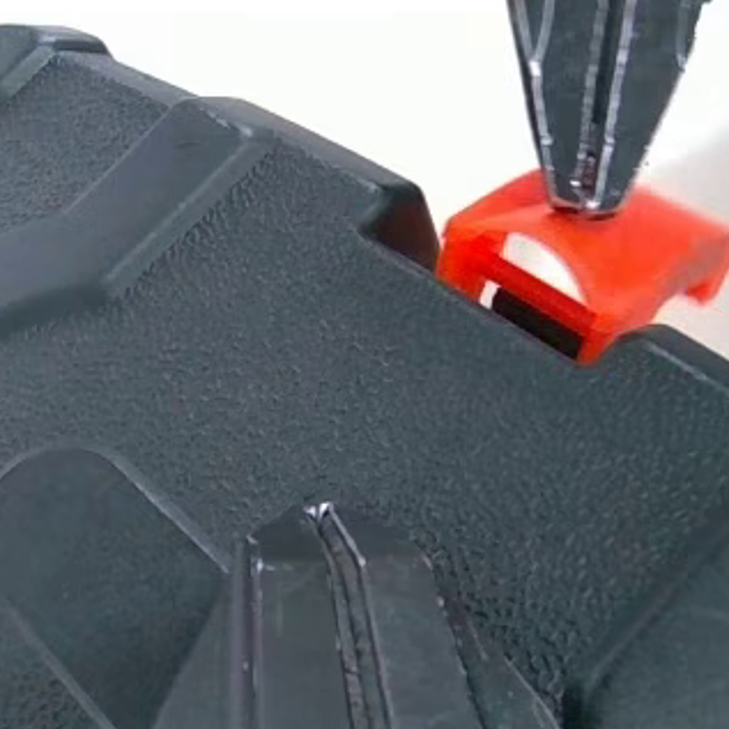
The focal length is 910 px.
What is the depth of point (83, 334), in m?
0.13
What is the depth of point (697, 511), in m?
0.10
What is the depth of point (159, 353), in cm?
12.6
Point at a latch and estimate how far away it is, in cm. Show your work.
Pixel: (592, 258)
Edge pixels: (461, 209), (670, 299)
Size in pixels = sqrt((670 - 461)**2 + (299 - 209)**2) = 228 px
Physical size ~ 3.0 cm
Distance from the camera = focal length * physical size / size in pixels = 910 * 3.0 / 228 = 12.0 cm
